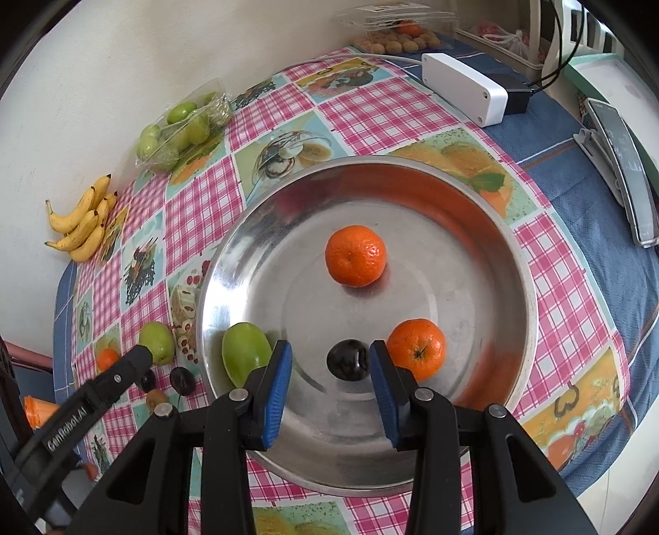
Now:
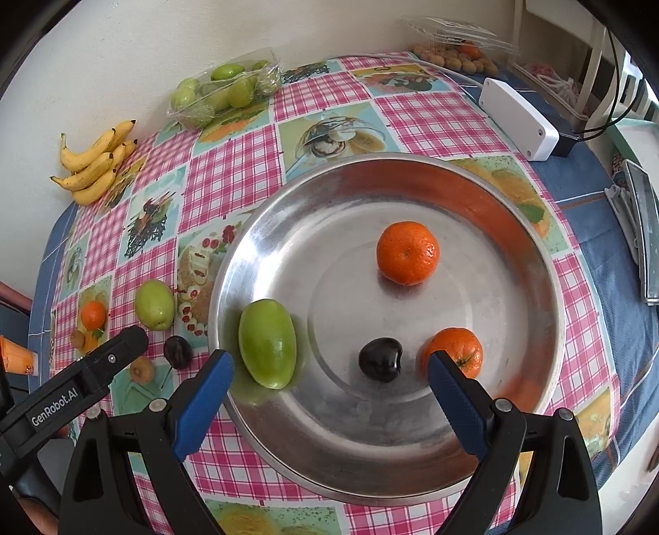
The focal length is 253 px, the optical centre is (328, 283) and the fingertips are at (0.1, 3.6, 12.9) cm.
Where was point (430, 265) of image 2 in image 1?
[375, 264]
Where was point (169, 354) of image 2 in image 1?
[175, 383]
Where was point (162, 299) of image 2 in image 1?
[161, 337]
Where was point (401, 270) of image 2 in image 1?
[347, 275]
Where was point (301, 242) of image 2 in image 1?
[265, 265]
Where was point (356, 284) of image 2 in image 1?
[318, 294]
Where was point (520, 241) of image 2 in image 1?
[472, 217]
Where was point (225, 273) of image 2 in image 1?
[204, 305]
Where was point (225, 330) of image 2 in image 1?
[211, 354]
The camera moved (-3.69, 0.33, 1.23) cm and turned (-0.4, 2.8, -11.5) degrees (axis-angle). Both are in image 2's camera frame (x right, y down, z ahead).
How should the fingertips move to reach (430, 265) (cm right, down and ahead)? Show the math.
Same point in image 1: (375, 264)
Lens distortion: too large to triangulate
Depth by eye: about 13.8 cm
Right of the camera: about 5.9 cm
Down from the camera: about -1.0 cm
From the fingertips = (right, down, depth) - fingertips = (5.9, -1.0, 13.8) - (0.1, 3.6, 12.9) = (5.8, -4.6, 0.9) cm
Between the fingers? no
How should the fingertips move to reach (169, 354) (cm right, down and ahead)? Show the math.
Same point in image 1: (175, 383)
Lens distortion: too large to triangulate
Depth by eye: about 16.3 cm
Right of the camera: about -12.3 cm
Down from the camera: about 5.6 cm
From the fingertips = (right, down, depth) - fingertips = (-12.3, 5.6, 16.3) - (0.1, 3.6, 12.9) = (-12.4, 2.0, 3.4) cm
Between the fingers? no
